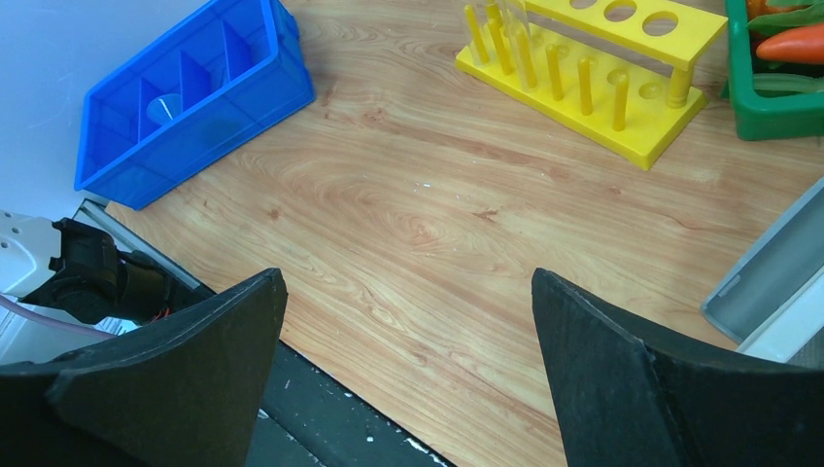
Input: Would you say the claw sits to the right of the blue bin at (x=253, y=85)? True or false?
Output: True
Input: If the goal is clearance from the yellow holed rack at (x=639, y=116), is the correct sideways move for the gripper right or left?
Output: Left
Input: Looking at this image, if the gripper moves 17 centimetres forward, will the fingertips stop short of the yellow holed rack at (x=639, y=116)? True or false?
Output: True
